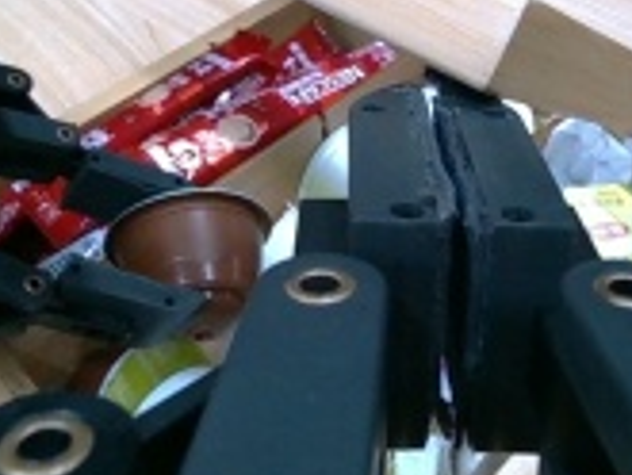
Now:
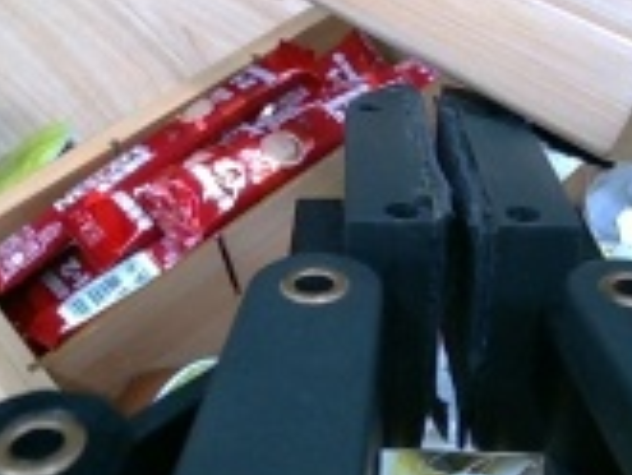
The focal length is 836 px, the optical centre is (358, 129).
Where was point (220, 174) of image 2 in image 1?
[175, 155]
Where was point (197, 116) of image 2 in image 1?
[154, 101]
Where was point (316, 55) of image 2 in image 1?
[272, 44]
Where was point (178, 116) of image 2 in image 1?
[136, 101]
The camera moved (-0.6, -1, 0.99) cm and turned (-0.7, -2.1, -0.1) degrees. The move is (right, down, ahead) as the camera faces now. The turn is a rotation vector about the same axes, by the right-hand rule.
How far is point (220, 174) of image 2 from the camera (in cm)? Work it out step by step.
Same point in image 1: (175, 155)
Lens distortion: small
With the camera's turn undone = (175, 155) rotated by (0.7, 2.1, 0.1) degrees = (207, 144)
Shift in y = 144 - 174 = -30 px
Pixels from centre = 144 - 129 = 15 px
Depth = (focal length * move down - pixels from centre * move ahead) / shift = (836 * (-1) - 15 * 0.99) / (-30) = (-836 - 14.85) / (-30) = -850.85 / (-30) = 28.4 cm
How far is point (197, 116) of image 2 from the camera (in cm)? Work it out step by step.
Same point in image 1: (154, 101)
Lens distortion: small
With the camera's turn undone = (154, 101) rotated by (0.7, 2.1, 0.1) degrees = (186, 91)
Shift in y = 91 - 116 = -25 px
Pixels from centre = 91 - 129 = -38 px
Depth = (focal length * move down - pixels from centre * move ahead) / shift = (836 * (-1) - (-38) * 0.99) / (-25) = (-836 - (-37.62)) / (-25) = -798.38 / (-25) = 31.9 cm
